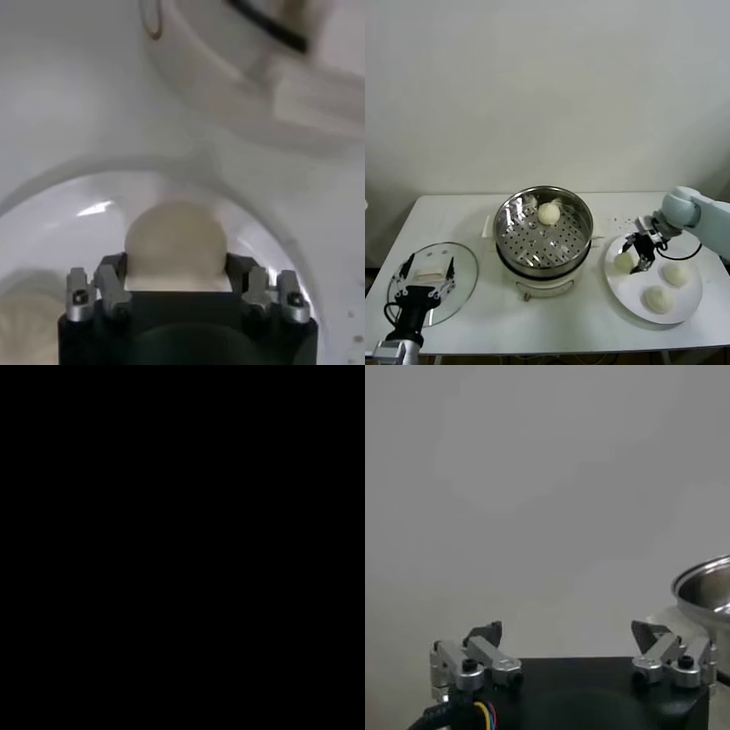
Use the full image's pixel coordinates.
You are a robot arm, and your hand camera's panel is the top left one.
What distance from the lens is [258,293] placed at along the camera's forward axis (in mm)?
164

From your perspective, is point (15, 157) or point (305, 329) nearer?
point (305, 329)

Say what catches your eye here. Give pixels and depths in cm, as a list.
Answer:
- bun [175,245]: 23.0 cm

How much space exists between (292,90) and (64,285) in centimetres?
22.6

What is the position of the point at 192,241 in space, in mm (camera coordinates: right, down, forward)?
(7, 42, 233)

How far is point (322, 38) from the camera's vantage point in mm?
128

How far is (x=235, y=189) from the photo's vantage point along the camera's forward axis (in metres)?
0.31

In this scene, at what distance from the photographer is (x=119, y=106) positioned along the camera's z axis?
310mm

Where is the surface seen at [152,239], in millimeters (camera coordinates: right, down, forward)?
(-22, 40, 229)

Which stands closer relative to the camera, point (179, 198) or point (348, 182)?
point (179, 198)

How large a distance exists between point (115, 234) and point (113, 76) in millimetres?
153

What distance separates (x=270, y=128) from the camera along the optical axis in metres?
0.33

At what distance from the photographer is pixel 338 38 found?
127 millimetres

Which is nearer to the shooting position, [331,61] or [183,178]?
[331,61]

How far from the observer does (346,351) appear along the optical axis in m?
0.30

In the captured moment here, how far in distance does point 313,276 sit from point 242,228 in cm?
8.9

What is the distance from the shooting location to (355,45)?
0.13 m

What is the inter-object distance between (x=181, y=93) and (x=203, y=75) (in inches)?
2.02
